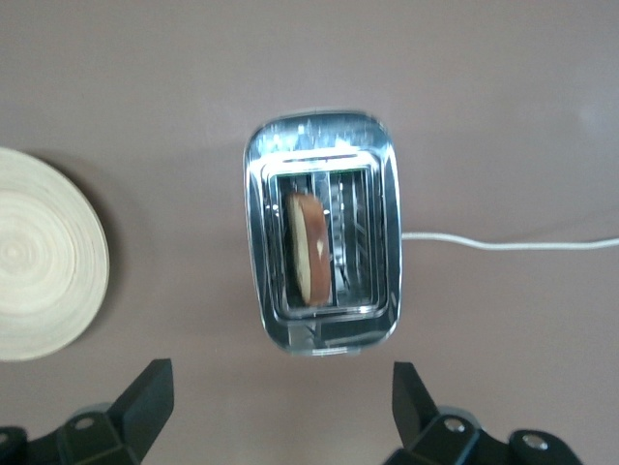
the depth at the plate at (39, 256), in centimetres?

~55.0 centimetres

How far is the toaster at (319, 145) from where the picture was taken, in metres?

~0.361 metres

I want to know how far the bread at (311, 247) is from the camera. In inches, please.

~12.7 inches

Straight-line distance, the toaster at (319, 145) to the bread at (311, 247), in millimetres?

~104 millimetres

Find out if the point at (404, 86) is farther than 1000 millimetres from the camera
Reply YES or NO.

NO

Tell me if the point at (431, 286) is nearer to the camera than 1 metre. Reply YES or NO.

YES

